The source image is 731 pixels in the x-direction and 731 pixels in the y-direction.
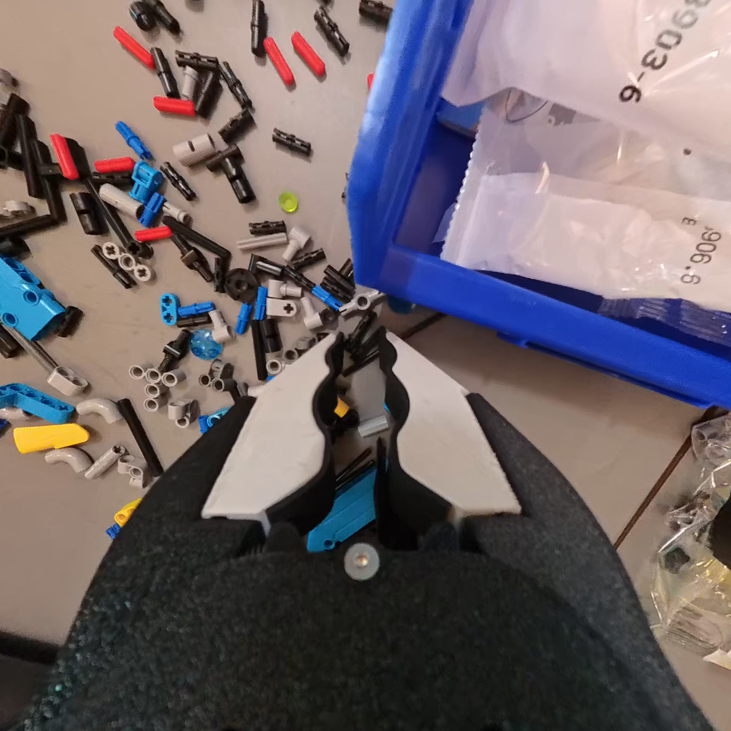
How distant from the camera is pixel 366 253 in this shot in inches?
3.06

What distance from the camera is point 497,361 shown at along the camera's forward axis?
0.161 meters

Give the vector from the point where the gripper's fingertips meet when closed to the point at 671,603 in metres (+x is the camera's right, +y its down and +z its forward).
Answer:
(0.202, 0.172, 0.050)

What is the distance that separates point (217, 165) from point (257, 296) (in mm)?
57

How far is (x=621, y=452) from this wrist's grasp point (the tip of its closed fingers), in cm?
16.2

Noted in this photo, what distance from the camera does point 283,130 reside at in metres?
0.134

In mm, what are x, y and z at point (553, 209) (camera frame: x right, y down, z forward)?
(64, -53, 104)

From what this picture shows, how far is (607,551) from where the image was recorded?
2.22 inches

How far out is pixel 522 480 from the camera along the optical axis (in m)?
0.069

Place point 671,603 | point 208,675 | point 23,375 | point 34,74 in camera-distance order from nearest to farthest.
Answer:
point 208,675
point 34,74
point 23,375
point 671,603

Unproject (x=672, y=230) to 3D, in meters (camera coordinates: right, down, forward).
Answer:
(0.093, -0.041, 0.092)

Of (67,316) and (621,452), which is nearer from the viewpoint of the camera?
(67,316)

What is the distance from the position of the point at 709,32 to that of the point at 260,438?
0.139 metres

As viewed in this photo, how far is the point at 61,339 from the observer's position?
155 millimetres

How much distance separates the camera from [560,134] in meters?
0.113

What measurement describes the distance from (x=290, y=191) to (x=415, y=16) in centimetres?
11.0

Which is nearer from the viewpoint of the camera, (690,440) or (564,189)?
(564,189)

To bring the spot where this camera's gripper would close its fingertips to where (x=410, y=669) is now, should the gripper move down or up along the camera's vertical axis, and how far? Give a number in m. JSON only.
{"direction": "down", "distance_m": 0.055}

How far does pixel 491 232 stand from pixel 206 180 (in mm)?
127

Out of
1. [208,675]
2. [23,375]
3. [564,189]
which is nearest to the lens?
[208,675]

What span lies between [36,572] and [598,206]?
345 mm

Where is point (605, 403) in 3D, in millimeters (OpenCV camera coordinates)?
(131, 21, 168)

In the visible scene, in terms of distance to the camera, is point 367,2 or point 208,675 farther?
point 367,2

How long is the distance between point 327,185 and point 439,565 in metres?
0.149

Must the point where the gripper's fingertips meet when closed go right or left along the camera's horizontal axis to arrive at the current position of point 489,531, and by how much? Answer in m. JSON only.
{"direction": "right", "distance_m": 0.025}

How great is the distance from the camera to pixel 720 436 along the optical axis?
159 millimetres

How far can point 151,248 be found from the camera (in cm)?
14.5
